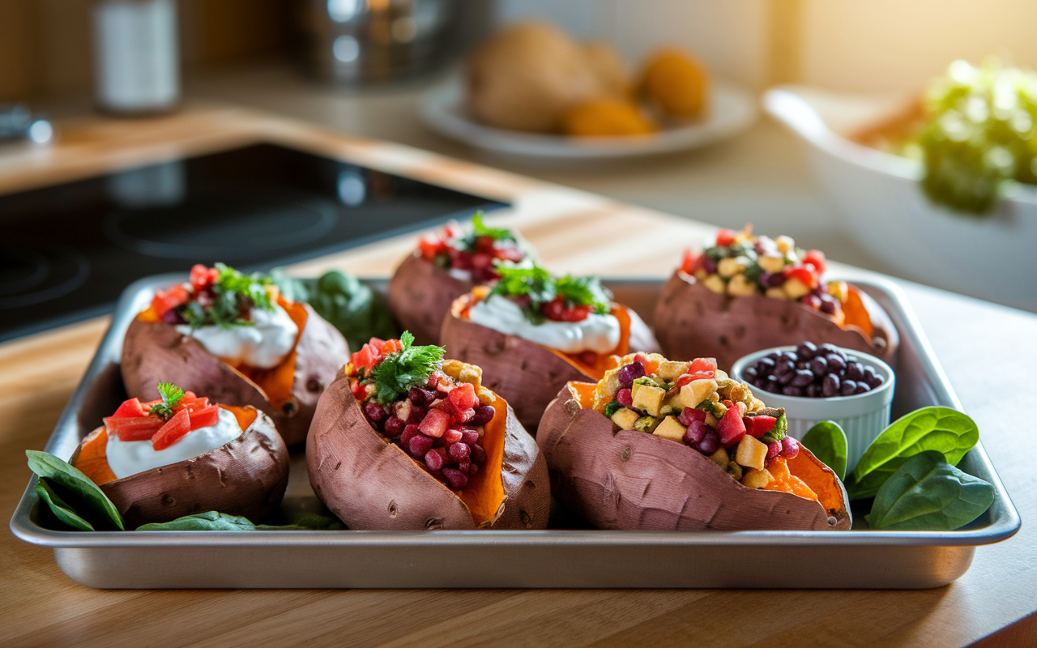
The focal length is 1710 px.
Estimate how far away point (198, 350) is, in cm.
87.4
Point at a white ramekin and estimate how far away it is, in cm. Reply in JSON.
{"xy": [833, 408], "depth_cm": 83.4}
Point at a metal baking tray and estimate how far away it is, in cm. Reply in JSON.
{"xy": [511, 550], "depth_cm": 72.0}
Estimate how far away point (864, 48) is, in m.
1.784
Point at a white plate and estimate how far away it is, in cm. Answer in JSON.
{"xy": [536, 145], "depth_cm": 161.7}
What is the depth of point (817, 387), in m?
0.844
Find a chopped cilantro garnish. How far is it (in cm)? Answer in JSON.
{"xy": [550, 291], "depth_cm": 90.7}
